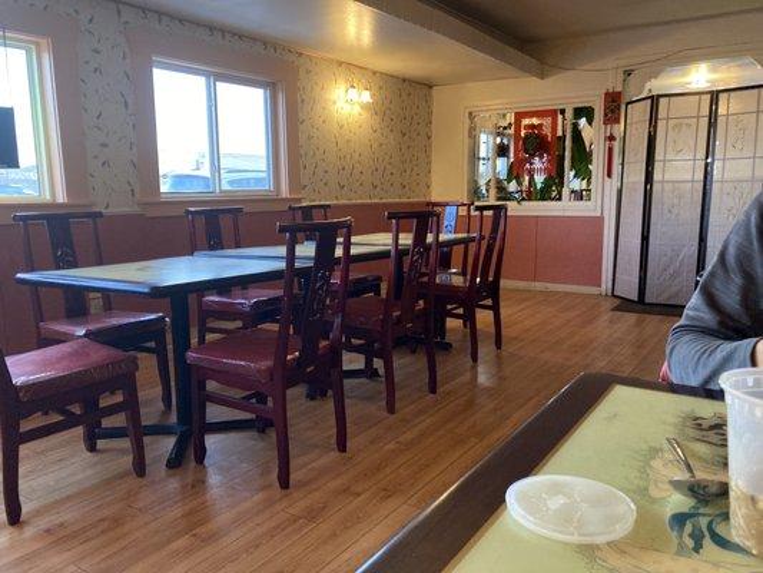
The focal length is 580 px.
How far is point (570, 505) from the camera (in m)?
0.583
